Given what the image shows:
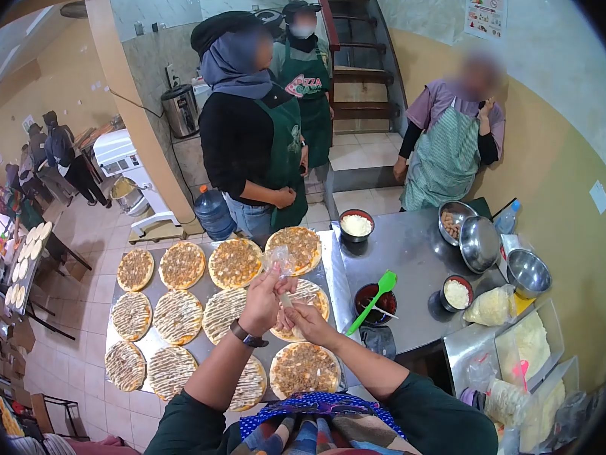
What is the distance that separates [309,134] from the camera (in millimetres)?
1397

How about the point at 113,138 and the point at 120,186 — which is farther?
the point at 120,186

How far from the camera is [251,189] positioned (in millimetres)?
766

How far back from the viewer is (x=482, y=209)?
3.191 feet

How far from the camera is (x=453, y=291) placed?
2.265 ft

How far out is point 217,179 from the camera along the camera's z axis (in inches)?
29.56

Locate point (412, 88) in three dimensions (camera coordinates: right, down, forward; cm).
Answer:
(87.7, -108.6, 144.3)

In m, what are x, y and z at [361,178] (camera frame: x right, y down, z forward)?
(0.444, -0.363, 1.684)

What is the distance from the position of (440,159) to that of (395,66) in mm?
1241

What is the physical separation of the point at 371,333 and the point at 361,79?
2.092 metres

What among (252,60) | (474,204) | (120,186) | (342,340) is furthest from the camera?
(120,186)

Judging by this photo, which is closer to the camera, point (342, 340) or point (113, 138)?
point (342, 340)

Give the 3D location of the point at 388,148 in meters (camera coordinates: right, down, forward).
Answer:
(0.717, -0.653, 1.757)

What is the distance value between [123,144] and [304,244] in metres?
1.431

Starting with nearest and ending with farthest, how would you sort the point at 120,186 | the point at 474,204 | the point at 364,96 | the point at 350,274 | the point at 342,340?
the point at 342,340 → the point at 350,274 → the point at 474,204 → the point at 120,186 → the point at 364,96

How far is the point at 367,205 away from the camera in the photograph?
1608mm

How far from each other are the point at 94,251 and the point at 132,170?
131.0 cm

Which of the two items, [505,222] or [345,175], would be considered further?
[345,175]

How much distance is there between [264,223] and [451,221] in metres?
0.869

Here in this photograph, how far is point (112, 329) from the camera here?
60.3cm

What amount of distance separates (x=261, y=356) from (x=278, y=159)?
0.641m

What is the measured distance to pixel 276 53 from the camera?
39.61 inches

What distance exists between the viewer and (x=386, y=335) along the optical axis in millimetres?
668
